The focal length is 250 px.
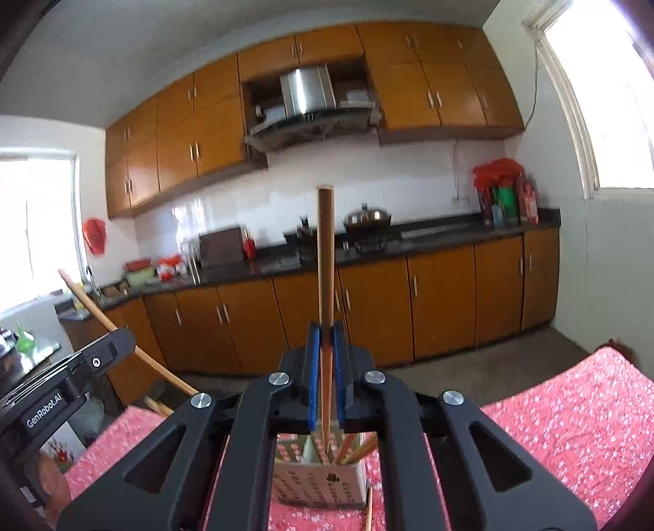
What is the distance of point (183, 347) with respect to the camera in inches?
61.41

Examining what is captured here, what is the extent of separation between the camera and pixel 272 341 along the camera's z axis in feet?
4.744

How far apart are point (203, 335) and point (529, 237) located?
7.142 ft

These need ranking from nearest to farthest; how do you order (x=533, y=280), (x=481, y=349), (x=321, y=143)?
(x=533, y=280), (x=481, y=349), (x=321, y=143)

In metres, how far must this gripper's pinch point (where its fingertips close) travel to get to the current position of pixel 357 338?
1.325

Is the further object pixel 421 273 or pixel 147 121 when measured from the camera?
pixel 147 121

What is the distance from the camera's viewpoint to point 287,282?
1361 mm

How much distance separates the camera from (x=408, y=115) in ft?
4.251

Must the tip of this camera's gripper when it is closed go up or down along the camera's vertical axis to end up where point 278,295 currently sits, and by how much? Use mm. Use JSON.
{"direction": "down", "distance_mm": 130}

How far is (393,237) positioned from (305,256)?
60.3 cm

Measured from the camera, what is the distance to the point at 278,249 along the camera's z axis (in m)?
1.887

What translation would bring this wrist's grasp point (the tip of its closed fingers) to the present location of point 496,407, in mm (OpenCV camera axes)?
(299, 214, 185)

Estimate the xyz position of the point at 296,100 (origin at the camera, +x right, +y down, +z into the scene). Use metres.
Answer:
(-0.191, -1.083, 1.391)

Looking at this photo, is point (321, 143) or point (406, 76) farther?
point (321, 143)

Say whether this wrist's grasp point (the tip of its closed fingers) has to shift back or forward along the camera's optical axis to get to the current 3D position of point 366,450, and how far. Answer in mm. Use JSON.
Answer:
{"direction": "forward", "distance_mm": 37}

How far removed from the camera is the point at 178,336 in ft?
5.069

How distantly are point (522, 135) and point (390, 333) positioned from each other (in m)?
1.731

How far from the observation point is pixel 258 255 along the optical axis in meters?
1.897

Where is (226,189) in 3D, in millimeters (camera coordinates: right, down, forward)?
(-813, -617, 1879)

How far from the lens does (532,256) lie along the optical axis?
45.84 inches

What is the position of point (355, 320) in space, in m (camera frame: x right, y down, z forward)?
(0.164, 0.301, 1.365)

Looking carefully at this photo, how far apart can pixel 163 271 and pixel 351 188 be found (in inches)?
67.26

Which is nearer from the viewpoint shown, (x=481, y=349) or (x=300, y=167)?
(x=481, y=349)

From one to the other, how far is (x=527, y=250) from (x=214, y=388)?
87.94 inches

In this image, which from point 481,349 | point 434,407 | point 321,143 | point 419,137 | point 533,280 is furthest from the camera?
point 321,143

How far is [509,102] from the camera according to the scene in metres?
1.157

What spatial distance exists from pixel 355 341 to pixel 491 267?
0.900m
